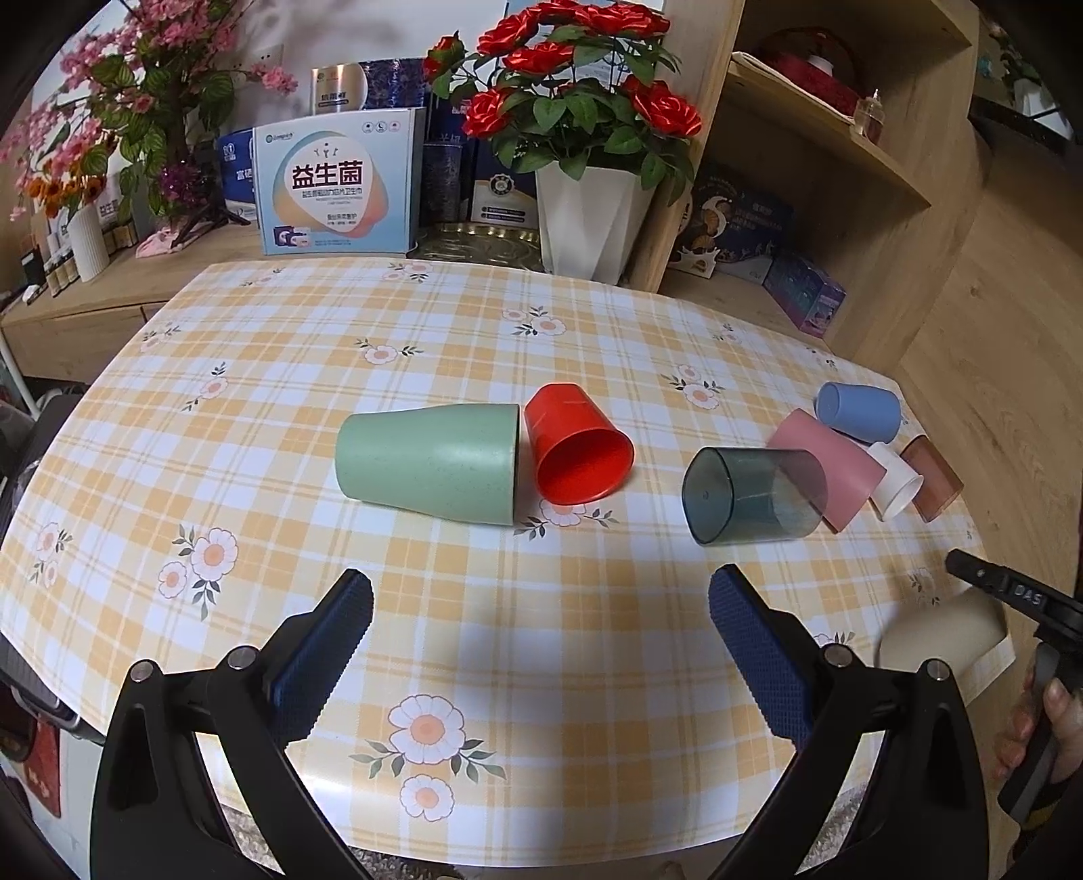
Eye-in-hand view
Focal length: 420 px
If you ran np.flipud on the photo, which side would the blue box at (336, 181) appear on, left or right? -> left
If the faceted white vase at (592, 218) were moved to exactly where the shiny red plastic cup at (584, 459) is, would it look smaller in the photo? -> no
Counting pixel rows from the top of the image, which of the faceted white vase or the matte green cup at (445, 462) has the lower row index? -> the faceted white vase
